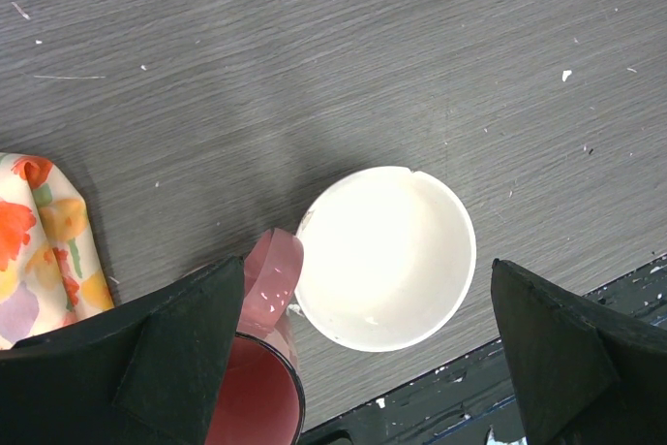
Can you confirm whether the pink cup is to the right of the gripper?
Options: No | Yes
No
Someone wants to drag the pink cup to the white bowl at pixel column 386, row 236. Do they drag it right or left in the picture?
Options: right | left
right
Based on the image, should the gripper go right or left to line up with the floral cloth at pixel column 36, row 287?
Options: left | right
left
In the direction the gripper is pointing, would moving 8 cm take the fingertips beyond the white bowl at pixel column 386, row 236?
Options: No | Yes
No
